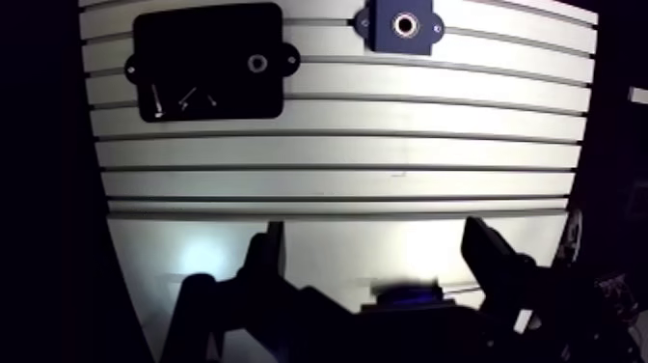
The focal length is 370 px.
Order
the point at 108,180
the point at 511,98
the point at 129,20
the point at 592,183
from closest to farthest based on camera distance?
the point at 129,20
the point at 511,98
the point at 108,180
the point at 592,183

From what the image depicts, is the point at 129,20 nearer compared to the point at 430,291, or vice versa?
the point at 129,20

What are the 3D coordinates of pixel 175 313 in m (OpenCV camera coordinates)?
(-0.040, 0.038, 0.101)

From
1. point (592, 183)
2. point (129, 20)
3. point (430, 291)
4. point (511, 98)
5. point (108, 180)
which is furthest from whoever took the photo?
point (592, 183)

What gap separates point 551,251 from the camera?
57.7 cm

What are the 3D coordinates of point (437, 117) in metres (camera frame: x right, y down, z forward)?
(0.178, -0.095, 0.492)

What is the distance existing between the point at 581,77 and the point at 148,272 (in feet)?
2.607

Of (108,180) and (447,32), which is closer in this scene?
(447,32)

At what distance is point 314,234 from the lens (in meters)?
0.555

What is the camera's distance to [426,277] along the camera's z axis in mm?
591

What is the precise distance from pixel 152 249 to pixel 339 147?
0.341 meters

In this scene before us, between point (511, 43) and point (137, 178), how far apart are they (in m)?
0.590

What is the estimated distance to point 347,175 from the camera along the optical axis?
527 millimetres

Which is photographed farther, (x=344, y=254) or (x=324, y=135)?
(x=344, y=254)

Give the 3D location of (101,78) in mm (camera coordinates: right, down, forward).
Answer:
(-303, -155, 461)

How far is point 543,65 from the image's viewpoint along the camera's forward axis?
1.494ft

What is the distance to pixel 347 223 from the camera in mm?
548

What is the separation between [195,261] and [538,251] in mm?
606

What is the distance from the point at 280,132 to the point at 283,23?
14.9 centimetres

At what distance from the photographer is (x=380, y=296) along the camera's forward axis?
0.602 m

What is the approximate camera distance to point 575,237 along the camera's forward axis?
55.4 cm

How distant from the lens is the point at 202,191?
53.4cm

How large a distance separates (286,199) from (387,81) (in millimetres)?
219
